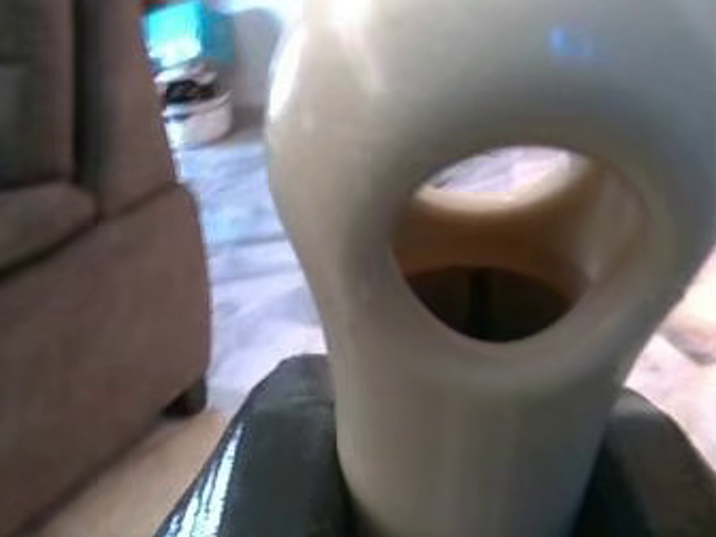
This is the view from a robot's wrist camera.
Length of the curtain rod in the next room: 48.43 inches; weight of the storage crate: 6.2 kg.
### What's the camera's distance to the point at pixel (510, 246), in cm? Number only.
6.9

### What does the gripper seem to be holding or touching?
A pale, smooth object with a hole

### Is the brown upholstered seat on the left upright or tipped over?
It is standing upright on the floor.

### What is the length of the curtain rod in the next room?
48.43 inches

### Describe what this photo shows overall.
A pale, smooth object with a rounded opening fills much of the view, very close to the camera. A brown upholstered seat stands on the left, on a floor that looks partly tan and partly greyish. Farther back, out of focus, there is a bright teal item above a whitish container.

